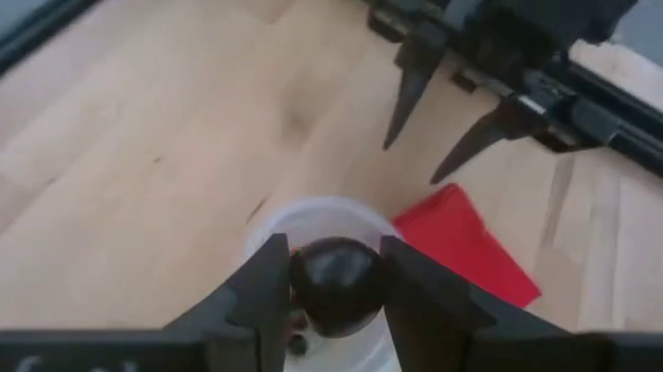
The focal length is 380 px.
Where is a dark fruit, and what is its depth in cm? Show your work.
Position in the image: (337, 284)
Endpoints: (337, 236), (337, 337)
Span in pixels = 337 − 236 = 101 px
True span ≈ 2.7 cm
Distance = focal length × true span / span in pixels = 380 × 2.7 / 101 = 10.2 cm
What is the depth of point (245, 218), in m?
0.30
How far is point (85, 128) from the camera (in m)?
0.30
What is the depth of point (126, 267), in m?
0.27
